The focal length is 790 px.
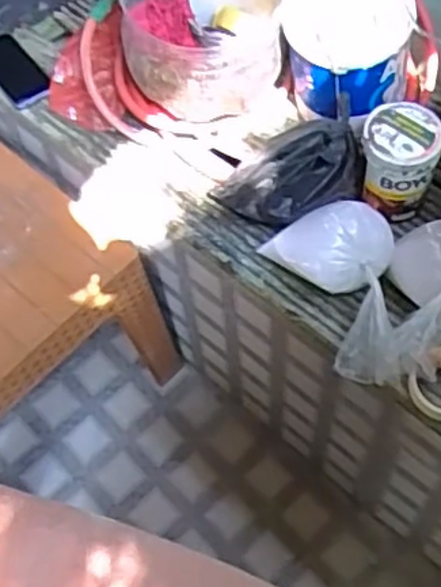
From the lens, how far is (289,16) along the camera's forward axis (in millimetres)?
1104

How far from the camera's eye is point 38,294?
1.218 metres

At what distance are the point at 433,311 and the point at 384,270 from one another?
0.109 m

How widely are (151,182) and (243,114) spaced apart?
0.174 m

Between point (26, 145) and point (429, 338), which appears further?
point (26, 145)

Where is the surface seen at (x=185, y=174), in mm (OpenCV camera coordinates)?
(-53, -182, 1197)

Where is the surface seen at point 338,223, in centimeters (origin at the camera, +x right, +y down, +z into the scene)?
(15.7, -9.4, 104.3)

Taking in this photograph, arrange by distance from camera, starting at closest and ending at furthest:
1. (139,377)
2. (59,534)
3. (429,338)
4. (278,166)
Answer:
(59,534) → (429,338) → (278,166) → (139,377)

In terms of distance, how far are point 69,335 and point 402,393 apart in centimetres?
52.1

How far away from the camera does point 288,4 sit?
1108 mm

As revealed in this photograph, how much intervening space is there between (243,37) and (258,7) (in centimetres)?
6.5

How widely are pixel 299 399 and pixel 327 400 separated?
0.423ft

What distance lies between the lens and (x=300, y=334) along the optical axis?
1.133 m

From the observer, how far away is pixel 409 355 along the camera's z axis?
96.8 centimetres

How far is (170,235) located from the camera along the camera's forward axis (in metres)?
1.194

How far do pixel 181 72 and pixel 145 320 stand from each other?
477 millimetres

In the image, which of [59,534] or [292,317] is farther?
[292,317]

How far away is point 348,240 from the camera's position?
1044 millimetres

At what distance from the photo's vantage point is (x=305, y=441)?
1498 mm

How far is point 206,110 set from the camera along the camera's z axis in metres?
1.158

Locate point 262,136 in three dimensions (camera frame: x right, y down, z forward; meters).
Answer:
(0.067, -0.252, 1.250)

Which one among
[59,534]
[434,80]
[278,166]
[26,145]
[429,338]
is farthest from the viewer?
[26,145]

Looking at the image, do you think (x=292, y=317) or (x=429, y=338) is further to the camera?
(x=292, y=317)
